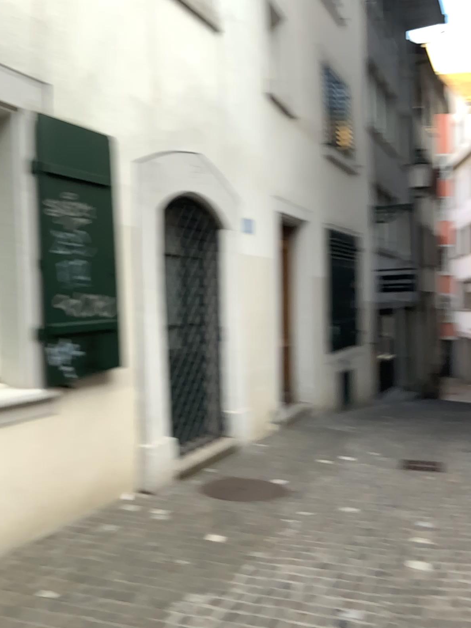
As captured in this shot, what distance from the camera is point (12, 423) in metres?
3.70

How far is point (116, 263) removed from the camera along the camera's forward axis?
4.79 m

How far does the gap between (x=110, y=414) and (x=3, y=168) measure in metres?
1.86

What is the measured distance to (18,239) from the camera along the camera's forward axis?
384 cm

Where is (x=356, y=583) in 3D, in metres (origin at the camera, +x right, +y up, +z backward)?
(0.60, -1.34, -3.17)

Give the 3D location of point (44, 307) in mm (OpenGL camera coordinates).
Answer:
(-1184, 39, -3945)

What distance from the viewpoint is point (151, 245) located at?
16.4ft

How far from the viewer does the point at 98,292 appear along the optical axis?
14.4 ft

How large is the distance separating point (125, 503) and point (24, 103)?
2.76 m

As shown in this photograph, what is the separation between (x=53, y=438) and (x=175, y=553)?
3.56ft

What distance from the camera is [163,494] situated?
4786 millimetres

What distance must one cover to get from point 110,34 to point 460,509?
4.15 meters

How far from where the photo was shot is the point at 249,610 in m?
2.90

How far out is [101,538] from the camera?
3805 mm

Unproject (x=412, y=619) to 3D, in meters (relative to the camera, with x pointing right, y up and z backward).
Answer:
(0.78, -1.34, -2.79)

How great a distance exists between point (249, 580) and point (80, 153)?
2.80 metres

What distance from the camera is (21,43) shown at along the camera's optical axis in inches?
148

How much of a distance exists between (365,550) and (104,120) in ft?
10.9
